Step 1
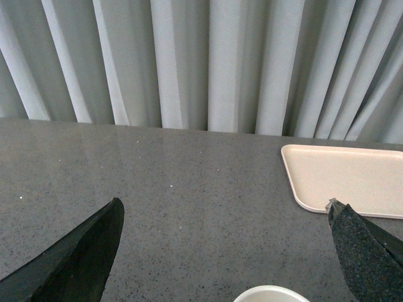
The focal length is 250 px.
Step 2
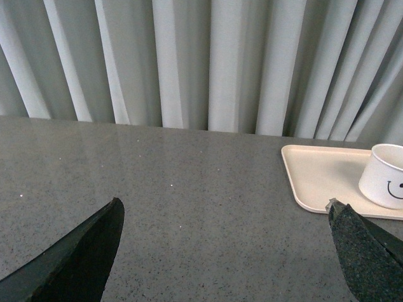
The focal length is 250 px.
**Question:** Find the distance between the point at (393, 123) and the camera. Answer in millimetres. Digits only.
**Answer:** 648

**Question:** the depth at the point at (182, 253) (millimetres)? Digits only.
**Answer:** 358

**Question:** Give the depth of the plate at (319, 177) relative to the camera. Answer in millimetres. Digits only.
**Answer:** 521

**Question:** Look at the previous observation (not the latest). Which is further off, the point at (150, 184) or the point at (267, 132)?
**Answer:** point at (267, 132)

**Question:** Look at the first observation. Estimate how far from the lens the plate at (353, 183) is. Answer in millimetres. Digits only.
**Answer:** 499

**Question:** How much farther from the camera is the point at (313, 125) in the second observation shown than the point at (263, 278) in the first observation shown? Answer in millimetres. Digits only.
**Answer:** 332

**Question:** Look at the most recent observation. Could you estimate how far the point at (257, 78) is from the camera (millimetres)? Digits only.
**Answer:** 639

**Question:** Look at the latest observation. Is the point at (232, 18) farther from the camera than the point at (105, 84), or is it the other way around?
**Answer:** point at (105, 84)

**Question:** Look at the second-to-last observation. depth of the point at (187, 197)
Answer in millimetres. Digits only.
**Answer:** 462

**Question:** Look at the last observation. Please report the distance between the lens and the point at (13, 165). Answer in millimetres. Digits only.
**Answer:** 543

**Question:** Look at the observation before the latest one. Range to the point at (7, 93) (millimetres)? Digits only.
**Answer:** 728

